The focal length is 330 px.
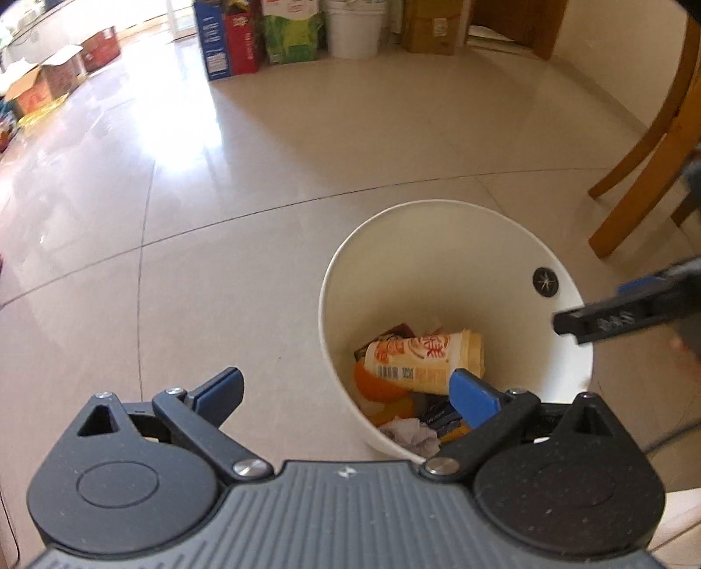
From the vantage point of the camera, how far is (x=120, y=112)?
92.5 cm

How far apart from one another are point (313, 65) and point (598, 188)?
1137 millimetres

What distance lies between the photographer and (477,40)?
1.446 m

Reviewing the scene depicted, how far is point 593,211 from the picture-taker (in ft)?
2.498

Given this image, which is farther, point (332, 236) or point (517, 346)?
point (332, 236)

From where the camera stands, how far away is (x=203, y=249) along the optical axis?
2.014ft

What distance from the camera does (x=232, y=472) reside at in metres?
0.059

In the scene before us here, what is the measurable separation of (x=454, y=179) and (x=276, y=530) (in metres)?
0.828

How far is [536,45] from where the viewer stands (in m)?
1.486

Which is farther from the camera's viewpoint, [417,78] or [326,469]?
[417,78]

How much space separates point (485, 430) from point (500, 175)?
0.880 m

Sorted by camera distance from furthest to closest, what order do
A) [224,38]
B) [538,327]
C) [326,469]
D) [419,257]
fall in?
[224,38] > [419,257] > [538,327] > [326,469]

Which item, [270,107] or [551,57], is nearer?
[270,107]

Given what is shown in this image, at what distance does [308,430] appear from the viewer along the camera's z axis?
466 millimetres

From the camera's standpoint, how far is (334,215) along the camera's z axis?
2.193 ft

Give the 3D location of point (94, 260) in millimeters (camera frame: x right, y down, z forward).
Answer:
(-597, -81, 591)

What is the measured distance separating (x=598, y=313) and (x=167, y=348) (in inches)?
23.92

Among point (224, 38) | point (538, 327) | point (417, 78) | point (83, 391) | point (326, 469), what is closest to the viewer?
point (326, 469)

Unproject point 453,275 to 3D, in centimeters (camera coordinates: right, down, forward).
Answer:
(13.4, -2.5, 40.2)

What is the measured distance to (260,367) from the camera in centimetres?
50.9

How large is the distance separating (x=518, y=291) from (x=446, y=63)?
54.67 inches

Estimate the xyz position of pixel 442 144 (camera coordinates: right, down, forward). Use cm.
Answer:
(26.6, -42.5, 82.4)

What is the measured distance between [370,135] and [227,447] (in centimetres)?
89.2
